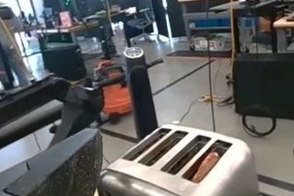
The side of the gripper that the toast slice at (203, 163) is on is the right.
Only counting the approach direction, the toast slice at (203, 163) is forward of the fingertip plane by 348 mm.
